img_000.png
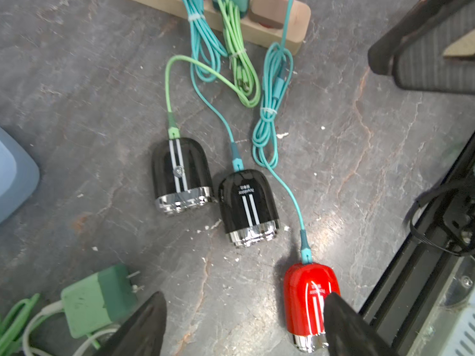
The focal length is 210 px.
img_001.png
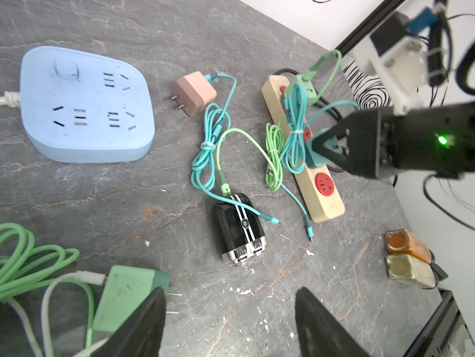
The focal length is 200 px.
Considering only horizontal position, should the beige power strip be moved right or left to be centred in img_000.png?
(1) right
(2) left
(1) right
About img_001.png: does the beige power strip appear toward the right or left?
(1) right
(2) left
(1) right
